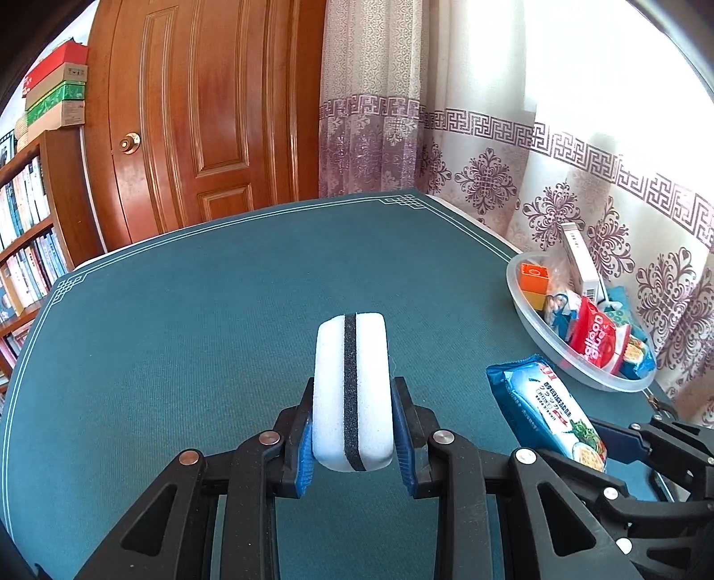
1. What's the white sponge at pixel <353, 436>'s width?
2.7cm
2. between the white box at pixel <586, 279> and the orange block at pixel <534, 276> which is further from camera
The orange block
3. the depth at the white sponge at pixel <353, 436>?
8.4cm
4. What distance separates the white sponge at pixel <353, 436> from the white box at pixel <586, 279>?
25.5cm
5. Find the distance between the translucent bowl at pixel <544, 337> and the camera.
19.4cm
